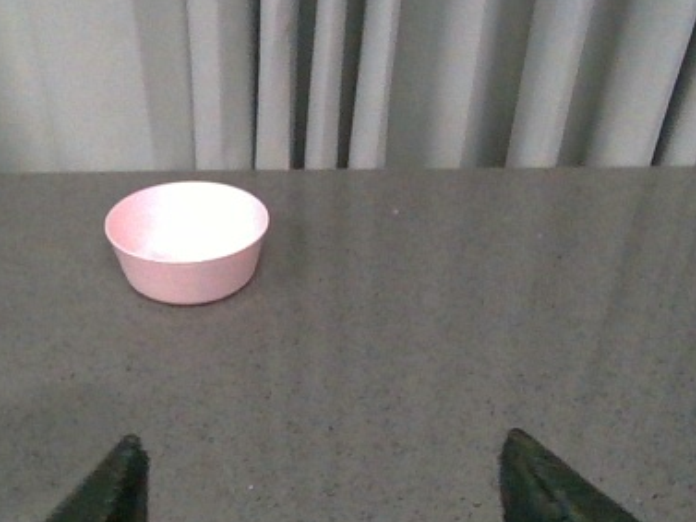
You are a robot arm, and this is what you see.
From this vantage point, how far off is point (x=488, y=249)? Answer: 0.616 meters
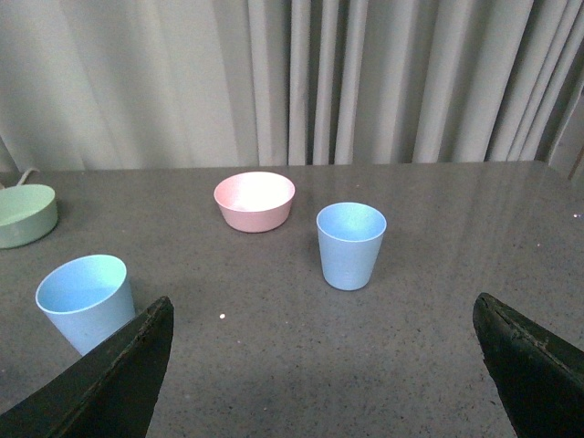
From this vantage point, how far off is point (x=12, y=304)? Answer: 0.417 meters
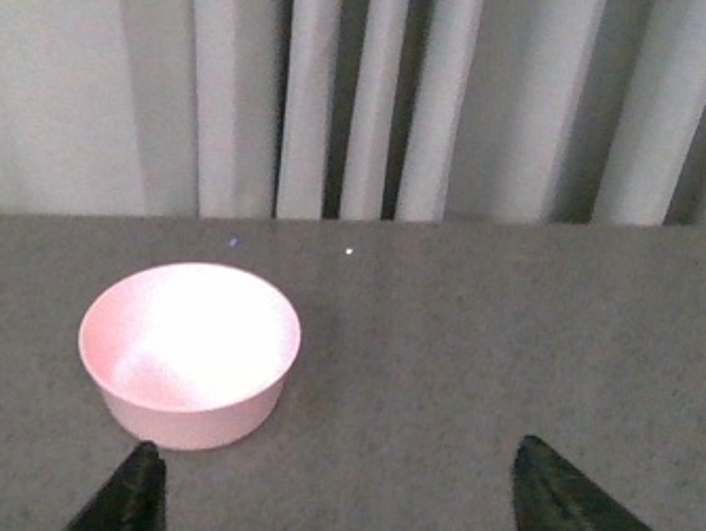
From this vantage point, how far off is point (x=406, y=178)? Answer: 0.632 meters
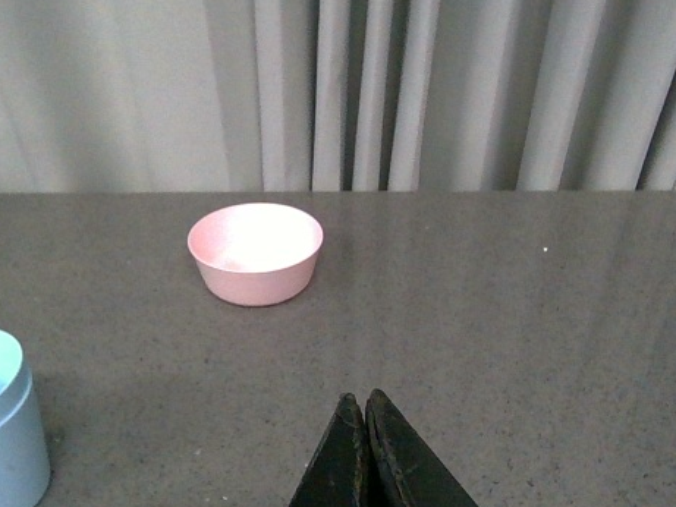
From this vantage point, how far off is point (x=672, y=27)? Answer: 0.600 meters
